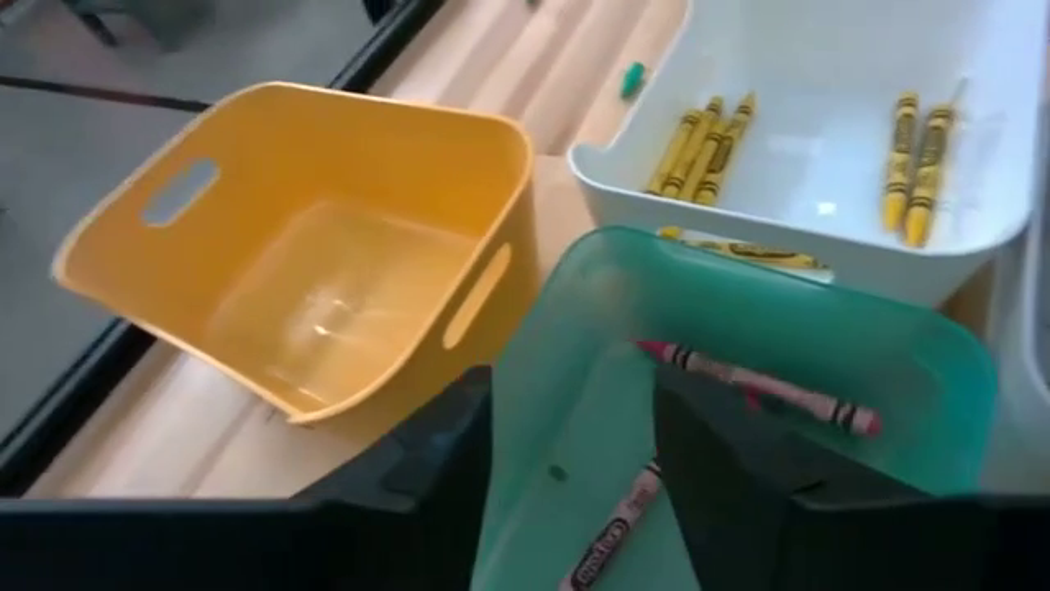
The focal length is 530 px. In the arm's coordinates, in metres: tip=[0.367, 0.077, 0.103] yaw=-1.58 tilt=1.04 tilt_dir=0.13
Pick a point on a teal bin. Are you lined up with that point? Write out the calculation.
Teal bin: at (865, 347)
Spot straight below the gripper: (624, 534)
Gap right in the image ≈ 0.086 m
Gap up in the image ≈ 0.041 m
Image right, in the arm's axes = (cos(yaw), sin(yaw)) = (cos(-1.58), sin(-1.58)) = (-0.009, -1.000)
Image up, in the arm's axes = (-sin(yaw), cos(yaw)) = (1.000, -0.009)
Move = gap right × image right + gap up × image up = 0.086 × (-0.009, -1.000) + 0.041 × (1.000, -0.009) = (0.040, -0.086) m
New position = tip + move = (0.367, 0.077) + (0.040, -0.086) = (0.407, -0.009) m
Distance to move = √(0.040² + (-0.086)²) = 0.095 m
Lined up (within 0.02 m)? 0.095 ≥ 0.02, so no
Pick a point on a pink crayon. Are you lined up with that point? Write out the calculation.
Pink crayon: at (858, 419)
Spot straight below the gripper: (624, 534)
Gap right in the image ≈ 0.088 m
Gap up in the image ≈ 0.031 m
Image right, in the arm's axes = (cos(yaw), sin(yaw)) = (cos(-1.58), sin(-1.58)) = (-0.009, -1.000)
Image up, in the arm's axes = (-sin(yaw), cos(yaw)) = (1.000, -0.009)
Move = gap right × image right + gap up × image up = 0.088 × (-0.009, -1.000) + 0.031 × (1.000, -0.009) = (0.030, -0.088) m
New position = tip + move = (0.367, 0.077) + (0.030, -0.088) = (0.397, -0.011) m
Distance to move = √(0.030² + (-0.088)²) = 0.093 m
Lined up (within 0.02 m)? 0.093 ≥ 0.02, so no
